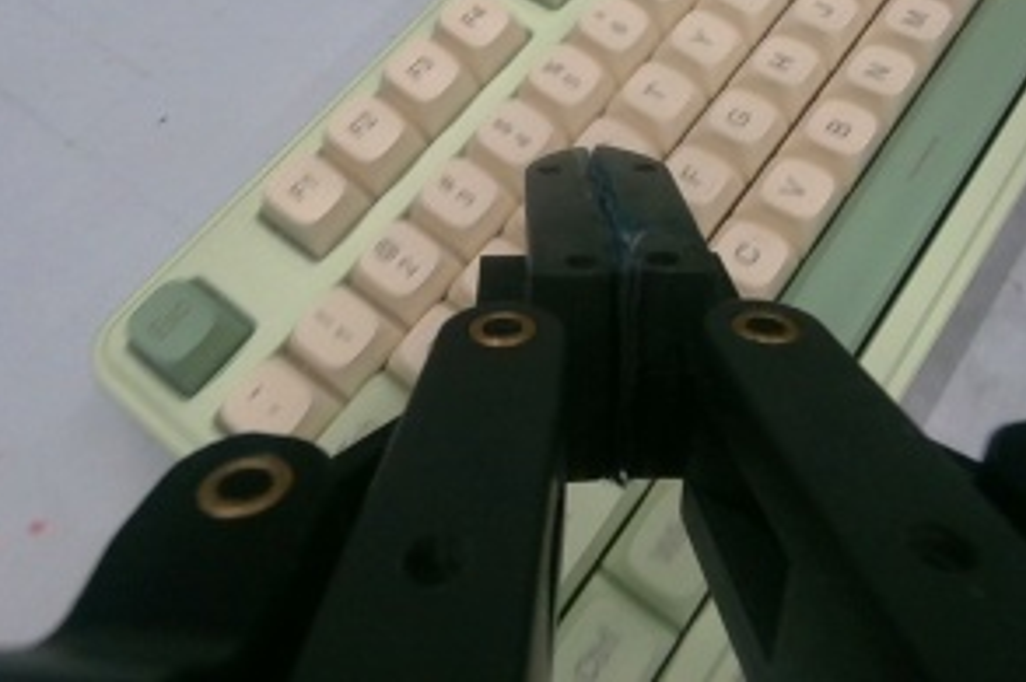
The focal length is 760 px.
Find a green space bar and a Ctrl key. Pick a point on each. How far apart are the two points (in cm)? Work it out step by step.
Green space bar: at (856, 267), depth ≈ 15.3 cm
Ctrl key: at (187, 323), depth ≈ 15.0 cm
Difference across the image ≈ 13.4 cm
Depth difference = 15.3 − 15.0 = 0.3 cm
Straight-line distance = √(difference across the image² + depth difference²) = √(13.4² + 0.3²) = 13.4 cm
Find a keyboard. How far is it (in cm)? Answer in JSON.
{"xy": [810, 19], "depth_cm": 17.8}
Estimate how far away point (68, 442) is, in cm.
18.1
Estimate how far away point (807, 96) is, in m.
0.173
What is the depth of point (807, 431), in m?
0.064
